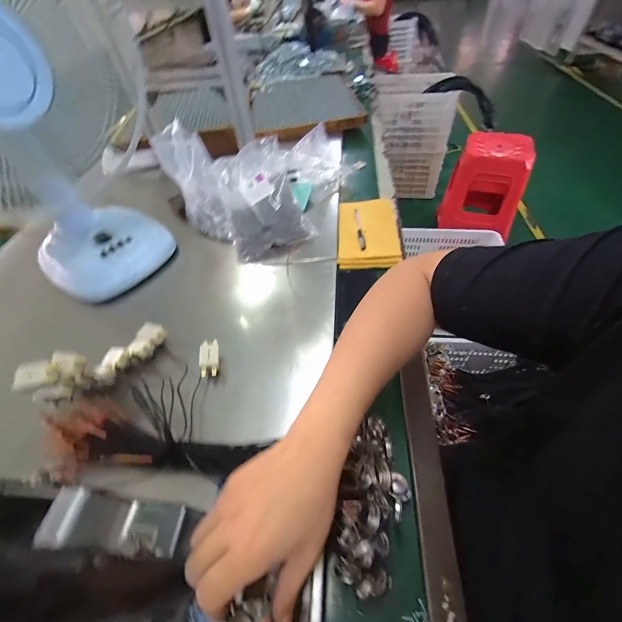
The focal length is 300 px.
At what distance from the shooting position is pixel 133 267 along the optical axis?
63.7 cm

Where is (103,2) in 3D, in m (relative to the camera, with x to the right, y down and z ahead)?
(-0.464, -0.689, 0.678)

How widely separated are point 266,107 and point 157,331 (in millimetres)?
1213

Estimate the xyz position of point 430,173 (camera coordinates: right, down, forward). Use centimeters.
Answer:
(83.4, -95.9, 212.0)

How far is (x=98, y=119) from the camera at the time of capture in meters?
0.84

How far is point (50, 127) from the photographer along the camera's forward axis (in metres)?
0.81

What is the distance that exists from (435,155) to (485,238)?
39.18 inches

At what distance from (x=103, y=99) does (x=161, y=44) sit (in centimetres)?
22.6

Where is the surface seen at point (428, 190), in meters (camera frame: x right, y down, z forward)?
(0.838, -0.862, 2.174)

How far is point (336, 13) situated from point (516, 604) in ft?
9.05

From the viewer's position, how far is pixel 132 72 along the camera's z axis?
78.3cm

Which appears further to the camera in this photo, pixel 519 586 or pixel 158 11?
pixel 158 11

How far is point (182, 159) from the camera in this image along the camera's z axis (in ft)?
2.01

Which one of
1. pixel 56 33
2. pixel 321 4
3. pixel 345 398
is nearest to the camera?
pixel 345 398

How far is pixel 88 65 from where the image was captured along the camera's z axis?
761 mm

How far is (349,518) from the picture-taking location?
30.8cm

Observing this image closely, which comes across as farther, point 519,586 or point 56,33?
point 56,33

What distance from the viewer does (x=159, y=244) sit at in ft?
2.14

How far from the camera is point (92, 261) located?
59.2 centimetres

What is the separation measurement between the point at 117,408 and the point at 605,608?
2.026 feet

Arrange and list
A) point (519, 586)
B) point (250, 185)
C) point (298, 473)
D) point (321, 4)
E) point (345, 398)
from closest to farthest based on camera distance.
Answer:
1. point (298, 473)
2. point (345, 398)
3. point (519, 586)
4. point (250, 185)
5. point (321, 4)

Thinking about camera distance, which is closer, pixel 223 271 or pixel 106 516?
pixel 106 516

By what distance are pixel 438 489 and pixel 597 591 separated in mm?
171
